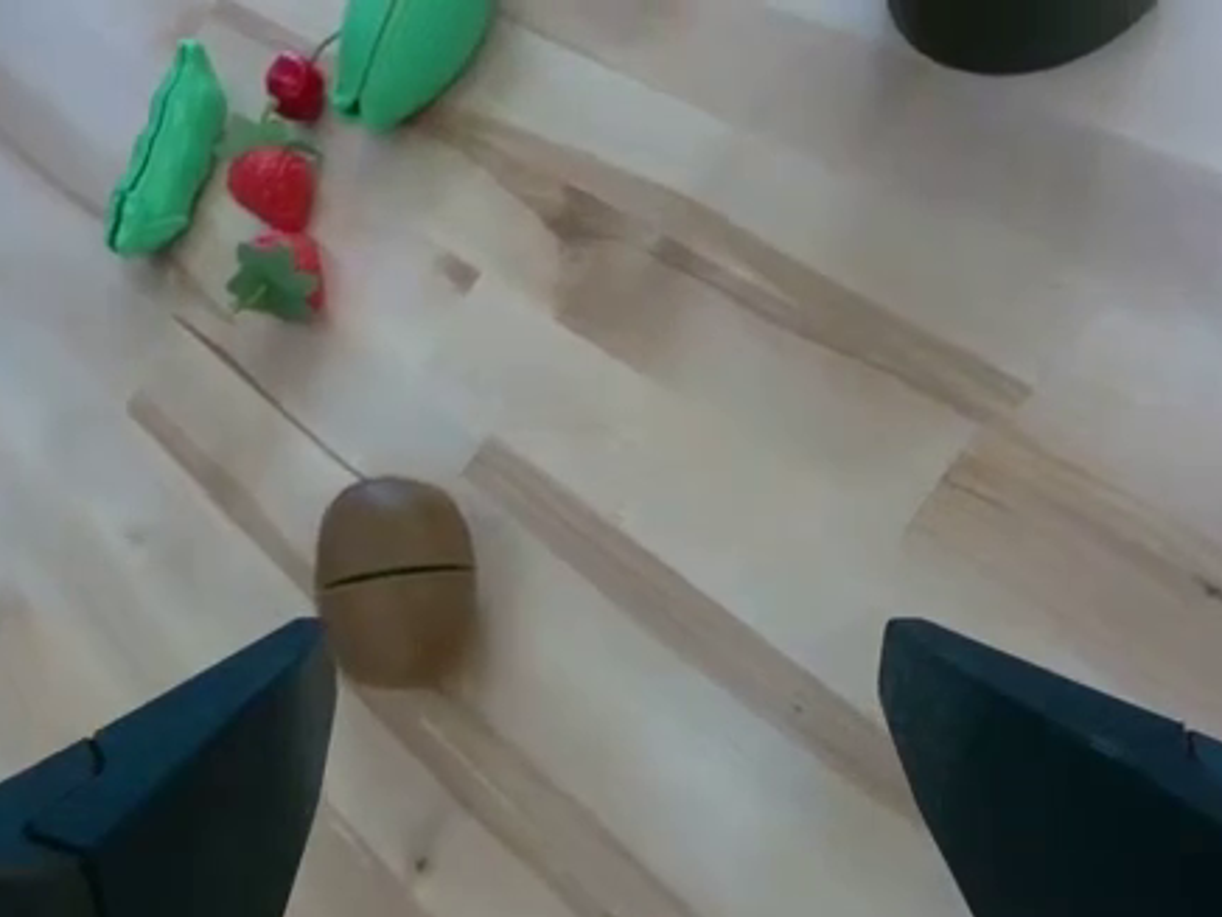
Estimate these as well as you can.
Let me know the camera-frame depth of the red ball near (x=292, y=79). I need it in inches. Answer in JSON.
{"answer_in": 14.5}
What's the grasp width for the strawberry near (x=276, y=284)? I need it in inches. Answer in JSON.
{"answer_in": 1.2}
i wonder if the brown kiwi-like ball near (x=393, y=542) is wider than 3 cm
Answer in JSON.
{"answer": true}
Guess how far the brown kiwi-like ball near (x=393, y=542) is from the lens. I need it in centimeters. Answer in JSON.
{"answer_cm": 26.9}
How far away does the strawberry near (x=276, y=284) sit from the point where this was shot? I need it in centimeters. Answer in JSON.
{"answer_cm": 33.5}
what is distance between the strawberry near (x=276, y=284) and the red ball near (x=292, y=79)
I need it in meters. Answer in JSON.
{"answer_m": 0.098}
